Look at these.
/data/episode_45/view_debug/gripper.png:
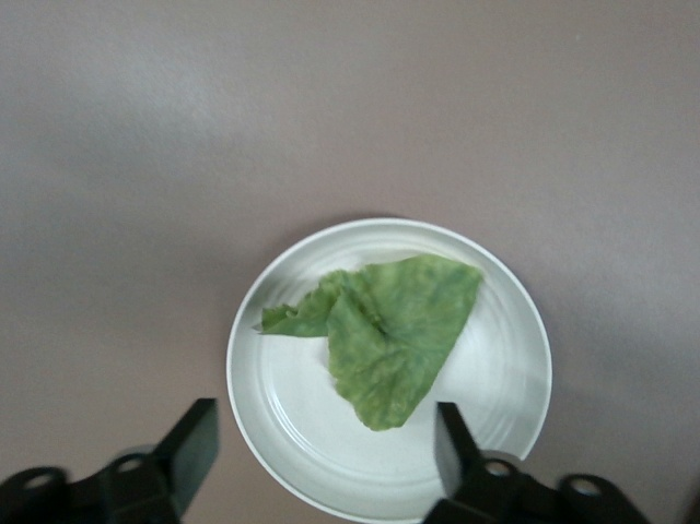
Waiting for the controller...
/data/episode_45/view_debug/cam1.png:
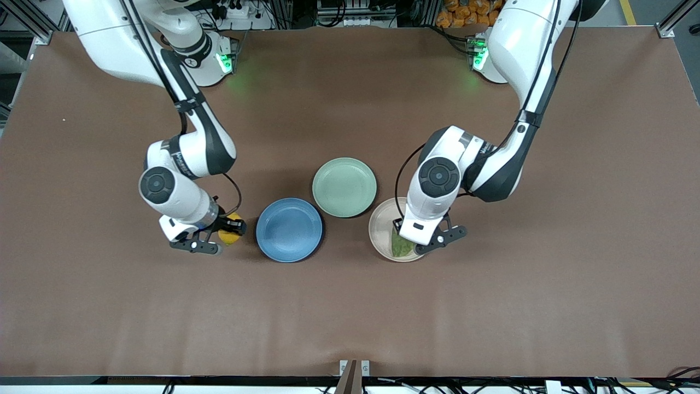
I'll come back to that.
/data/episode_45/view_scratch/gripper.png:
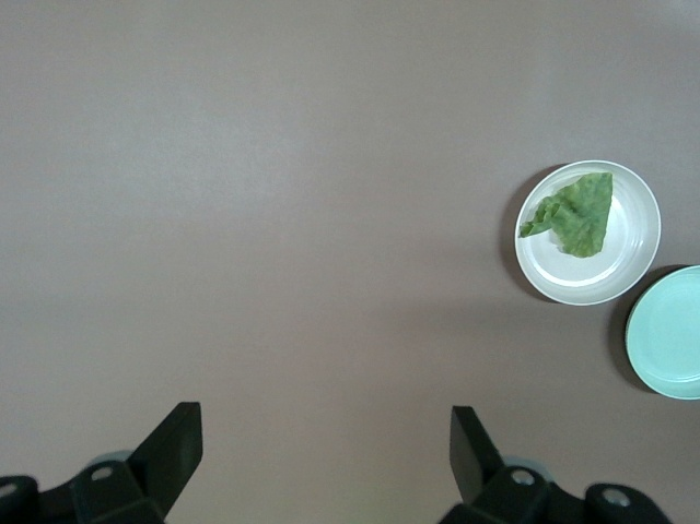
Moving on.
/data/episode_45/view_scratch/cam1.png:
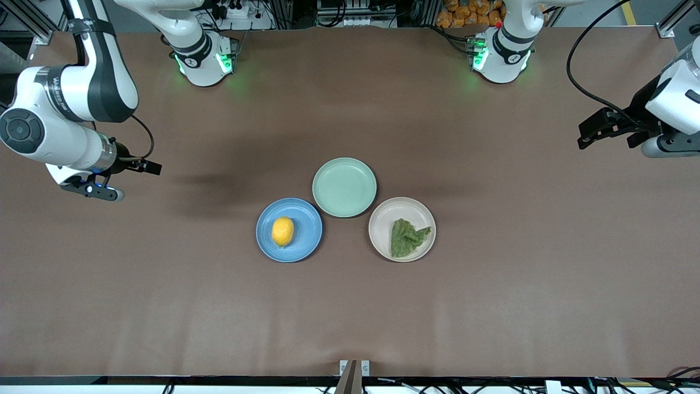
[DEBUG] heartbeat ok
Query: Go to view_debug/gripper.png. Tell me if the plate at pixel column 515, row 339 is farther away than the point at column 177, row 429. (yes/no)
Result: yes
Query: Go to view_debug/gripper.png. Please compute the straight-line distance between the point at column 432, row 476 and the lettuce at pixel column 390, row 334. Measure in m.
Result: 0.103 metres
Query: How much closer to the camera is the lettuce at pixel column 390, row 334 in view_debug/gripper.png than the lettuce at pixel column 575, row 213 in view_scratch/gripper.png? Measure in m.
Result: 0.313 metres
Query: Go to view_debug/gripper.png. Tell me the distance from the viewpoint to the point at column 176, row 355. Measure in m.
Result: 0.294 metres
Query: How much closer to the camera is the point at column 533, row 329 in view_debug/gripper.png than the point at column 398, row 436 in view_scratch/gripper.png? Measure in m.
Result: 0.395 metres
